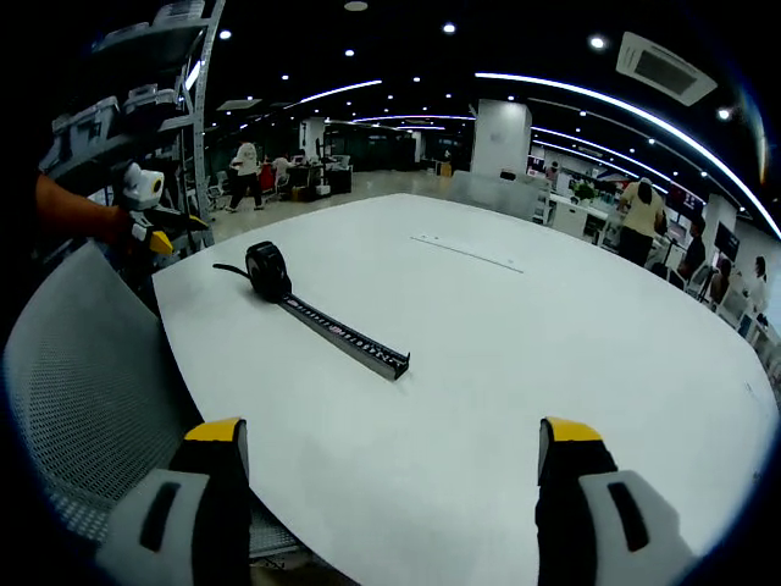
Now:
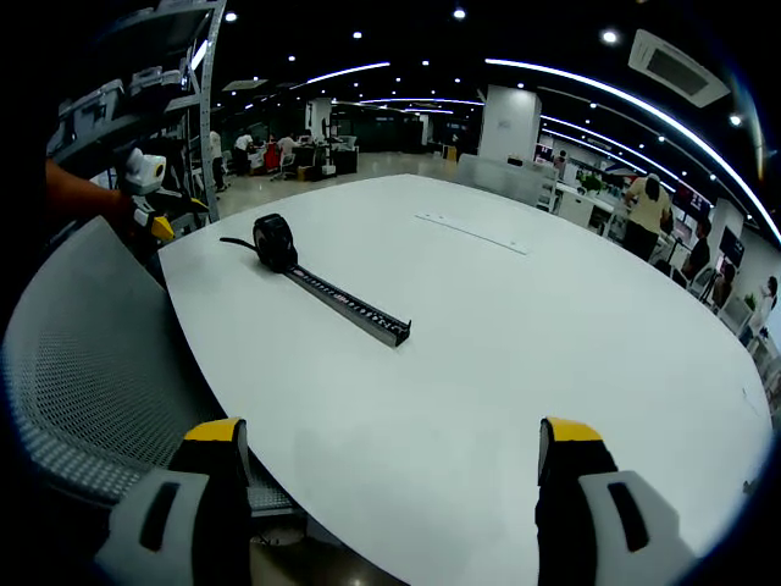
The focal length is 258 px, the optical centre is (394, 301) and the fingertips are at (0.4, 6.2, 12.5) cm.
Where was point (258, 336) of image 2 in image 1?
[252, 369]
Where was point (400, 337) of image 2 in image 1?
[398, 370]
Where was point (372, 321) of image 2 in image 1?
[370, 354]
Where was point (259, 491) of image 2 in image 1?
[258, 533]
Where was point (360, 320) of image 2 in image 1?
[357, 353]
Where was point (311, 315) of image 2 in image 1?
[307, 348]
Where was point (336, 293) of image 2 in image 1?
[331, 325]
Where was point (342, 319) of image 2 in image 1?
[338, 351]
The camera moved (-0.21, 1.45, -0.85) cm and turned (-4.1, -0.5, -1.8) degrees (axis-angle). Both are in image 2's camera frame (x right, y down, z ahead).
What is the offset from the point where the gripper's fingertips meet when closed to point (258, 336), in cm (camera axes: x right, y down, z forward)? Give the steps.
Same point in image 1: (252, 369)
Lens distortion: too large to triangulate
Estimated depth ≈ 27.6 cm
Right of the camera ≈ -16.4 cm
Down from the camera ≈ 4.2 cm
Offset = (right, down, depth) − fingertips = (-16.4, 4.2, 27.6) − (0.4, 6.2, 12.5) = (-16.8, -2.0, 15.1) cm
Between the fingers? no
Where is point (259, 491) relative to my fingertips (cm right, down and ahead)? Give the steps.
Same point in image 1: (258, 533)
Lens distortion: too large to triangulate
Estimated depth ≈ 13.4 cm
Right of the camera ≈ -10.2 cm
Down from the camera ≈ 14.3 cm
Offset = (right, down, depth) − fingertips = (-10.2, 14.3, 13.4) − (0.4, 6.2, 12.5) = (-10.6, 8.1, 0.9) cm
Between the fingers? no
